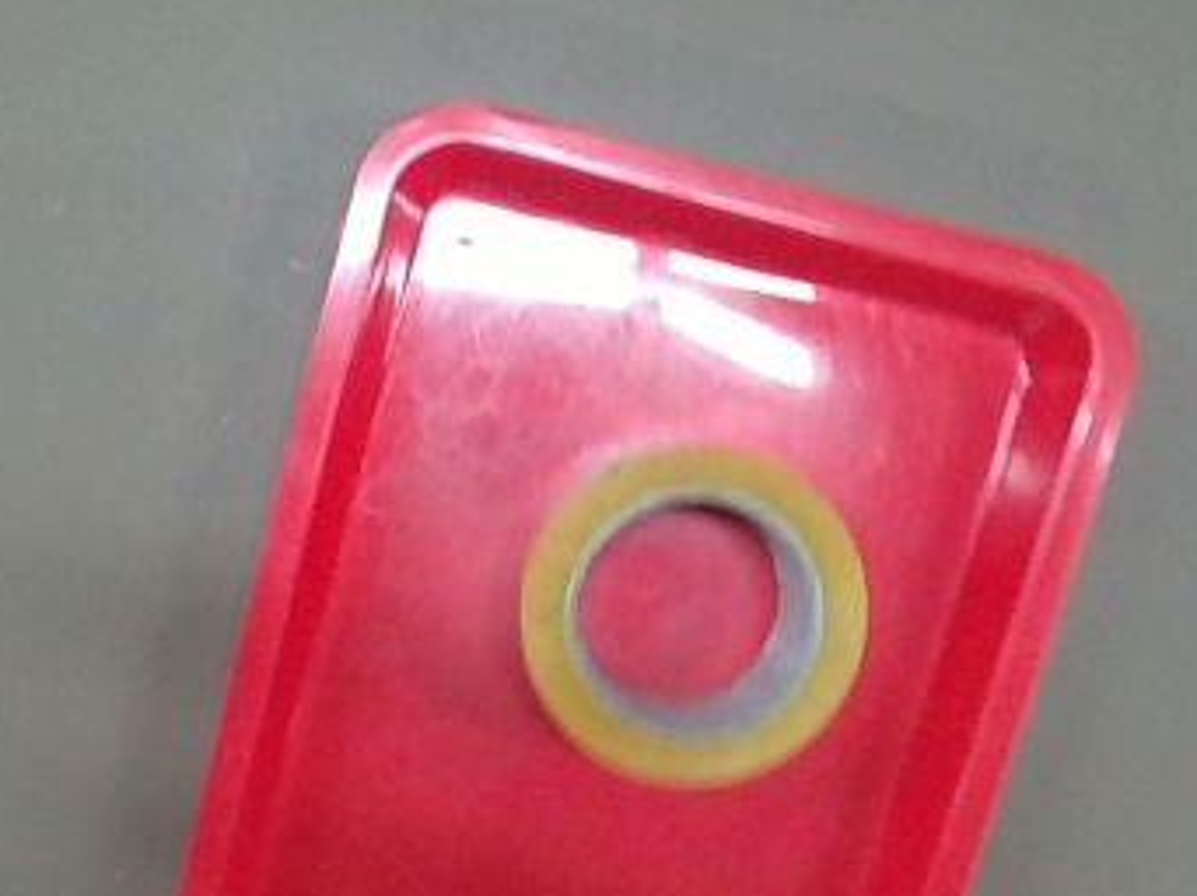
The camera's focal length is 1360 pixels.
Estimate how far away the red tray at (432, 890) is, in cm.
46.4
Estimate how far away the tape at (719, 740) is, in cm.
45.2
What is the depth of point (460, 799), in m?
0.502
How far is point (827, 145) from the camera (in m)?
0.467
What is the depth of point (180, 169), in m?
0.480
